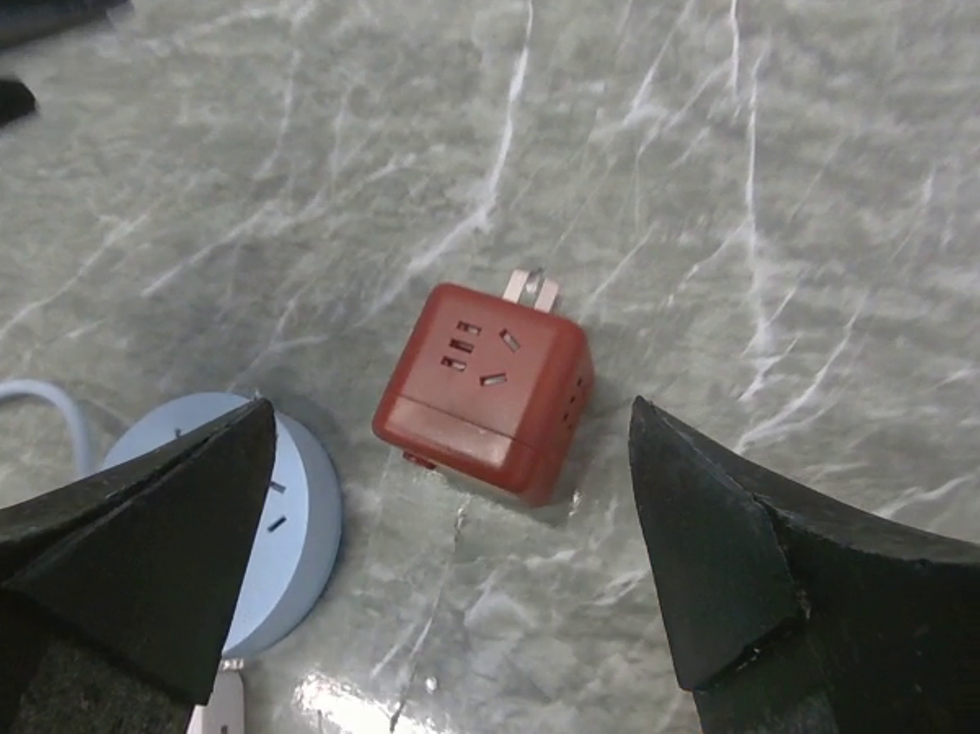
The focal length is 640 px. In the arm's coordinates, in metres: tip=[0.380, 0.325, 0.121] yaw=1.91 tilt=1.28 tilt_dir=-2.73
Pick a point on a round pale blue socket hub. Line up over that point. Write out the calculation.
Round pale blue socket hub: pixel (300, 526)
Going straight down, the gripper lands at: (496, 462)
Gap right in the picture ≈ -0.078 m
Gap up in the picture ≈ -0.013 m
Picture right, in the arm's axes = (cos(yaw), sin(yaw)) = (cos(1.91), sin(1.91)) = (-0.333, 0.943)
Picture up, in the arm's axes = (-sin(yaw), cos(yaw)) = (-0.943, -0.333)
Move = gap right · picture right + gap up · picture up = -0.078 · (-0.333, 0.943) + (-0.013) · (-0.943, -0.333) = (0.038, -0.069) m
Goal = tip + move = (0.380, 0.325) + (0.038, -0.069) = (0.418, 0.256) m
Distance to move = √(0.038² + (-0.069)²) = 0.079 m
Already lined up (within 0.02 m)? 0.079 ≥ 0.02, so no
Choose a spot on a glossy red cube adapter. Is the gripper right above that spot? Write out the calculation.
Glossy red cube adapter: pixel (488, 390)
Going straight down, the gripper lands at: (496, 462)
Gap right in the picture ≈ -0.001 m
Gap up in the picture ≈ 0.022 m
Picture right, in the arm's axes = (cos(yaw), sin(yaw)) = (cos(1.91), sin(1.91)) = (-0.333, 0.943)
Picture up, in the arm's axes = (-sin(yaw), cos(yaw)) = (-0.943, -0.333)
Move = gap right · picture right + gap up · picture up = -0.001 · (-0.333, 0.943) + 0.022 · (-0.943, -0.333) = (-0.020, -0.008) m
Goal = tip + move = (0.380, 0.325) + (-0.020, -0.008) = (0.360, 0.317) m
Distance to move = √((-0.020)² + (-0.008)²) = 0.022 m
Lined up (within 0.02 m)? 0.022 ≥ 0.02, so no
